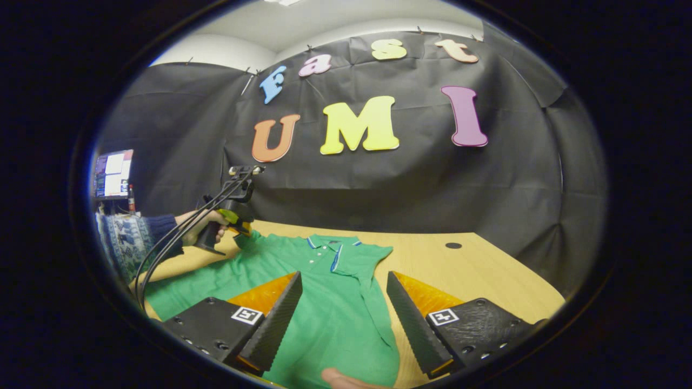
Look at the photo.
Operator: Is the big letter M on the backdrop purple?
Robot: No, the big letter M is yellow.
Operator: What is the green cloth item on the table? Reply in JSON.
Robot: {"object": "polo shirt"}
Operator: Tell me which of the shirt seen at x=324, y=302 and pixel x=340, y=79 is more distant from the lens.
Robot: That's pixel x=340, y=79.
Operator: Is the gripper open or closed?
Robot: The gripper is open, with a clear gap between its jaws.
